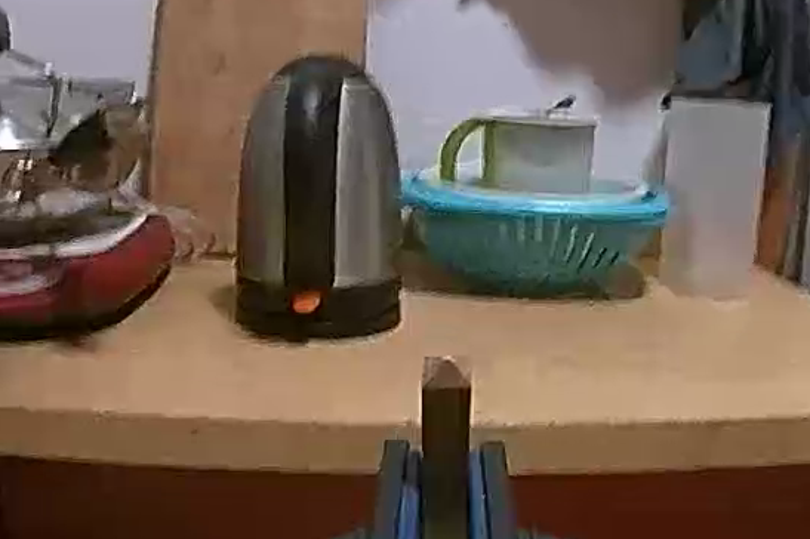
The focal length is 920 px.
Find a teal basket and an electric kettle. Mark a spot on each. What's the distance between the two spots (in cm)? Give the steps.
Teal basket: pixel (507, 243), depth: about 89.8 cm
Electric kettle: pixel (317, 150), depth: about 71.3 cm
Gap in the image plane: about 17.7 cm
Depth gap = 89.8 - 71.3 = 18.5 cm
Straight-line distance = sqrt(gap in the image plane^2 + depth gap^2) = sqrt(17.7^2 + 18.5^2) = 25.6 cm
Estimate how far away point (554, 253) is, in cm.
89.9
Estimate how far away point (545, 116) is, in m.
0.964
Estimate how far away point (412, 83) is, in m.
1.131
